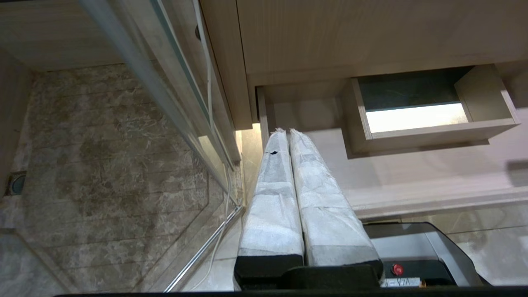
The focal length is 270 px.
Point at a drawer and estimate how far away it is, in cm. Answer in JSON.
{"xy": [435, 108], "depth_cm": 84.3}
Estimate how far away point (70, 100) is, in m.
1.14
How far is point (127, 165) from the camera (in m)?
1.03
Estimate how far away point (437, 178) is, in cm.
76.4
